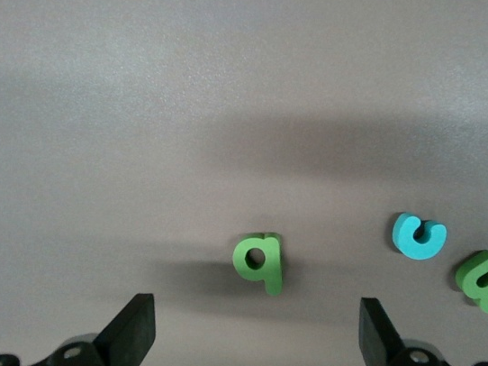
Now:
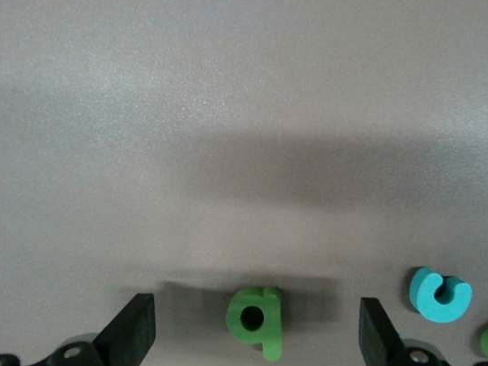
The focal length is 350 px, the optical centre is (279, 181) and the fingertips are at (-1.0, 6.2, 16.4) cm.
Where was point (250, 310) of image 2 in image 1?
[253, 251]
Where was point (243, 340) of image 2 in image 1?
[248, 277]
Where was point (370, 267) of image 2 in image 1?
[358, 214]
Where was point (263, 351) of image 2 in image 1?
[265, 286]
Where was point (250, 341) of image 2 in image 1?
[254, 278]
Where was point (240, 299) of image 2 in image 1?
[244, 242]
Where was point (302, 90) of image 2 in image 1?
[300, 77]
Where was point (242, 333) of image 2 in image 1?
[247, 272]
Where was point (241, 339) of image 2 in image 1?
[246, 276]
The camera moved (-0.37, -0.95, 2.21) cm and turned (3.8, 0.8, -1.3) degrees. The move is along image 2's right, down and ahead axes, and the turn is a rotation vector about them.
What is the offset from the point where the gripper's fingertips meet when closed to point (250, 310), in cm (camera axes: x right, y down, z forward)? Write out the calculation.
Same point in image 1: (253, 251)
Lens distortion: small
Corrected for the turn = (253, 251) rotated by (-3.8, -0.8, 1.3) degrees = (246, 275)
Disparity in y = 275 - 310 = -35 px
Pixels from centre = 275 - 181 = 94 px
Depth = (focal length * move down - pixels from centre * move ahead) / disparity = (350 * (-0.95) - 94 * 2.21) / (-35) = (-332.5 - 207.74) / (-35) = -540.24 / (-35) = 15.4 cm
Right of the camera = (x - centre x) * depth / focal length = (250 - 279) * 15.4 / 350 = -1.3 cm
Down from the camera = (y - centre y) * depth / focal length = (310 - 181) * 15.4 / 350 = 5.7 cm
From the fingertips = (right, down, depth) - fingertips = (-1.3, 5.7, 15.4) - (-1.0, 6.2, 16.4) = (-0.3, -0.5, -1.0) cm
Between the fingers? yes
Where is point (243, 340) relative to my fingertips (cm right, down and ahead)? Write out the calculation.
Same point in image 1: (248, 277)
Lens distortion: small
Corrected for the turn = (248, 277) rotated by (-3.8, -0.8, 1.3) degrees = (240, 302)
Disparity in y = 302 - 340 = -38 px
Pixels from centre = 302 - 181 = 121 px
Depth = (focal length * move down - pixels from centre * move ahead) / disparity = (350 * (-0.95) - 121 * 2.21) / (-38) = (-332.5 - 267.41) / (-38) = -599.91 / (-38) = 15.8 cm
Right of the camera = (x - centre x) * depth / focal length = (243 - 279) * 15.8 / 350 = -1.6 cm
Down from the camera = (y - centre y) * depth / focal length = (340 - 181) * 15.8 / 350 = 7.2 cm
From the fingertips = (right, down, depth) - fingertips = (-1.6, 7.2, 15.8) - (-1.0, 6.2, 16.4) = (-0.6, 1.0, -0.6) cm
Between the fingers? yes
